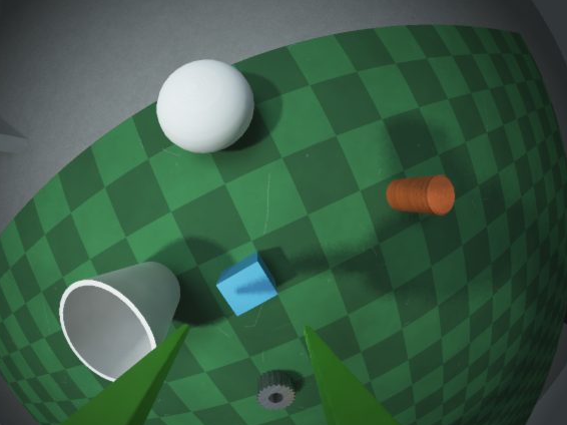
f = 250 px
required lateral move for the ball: Left.
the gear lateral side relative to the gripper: Right.
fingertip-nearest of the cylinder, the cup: The cup.
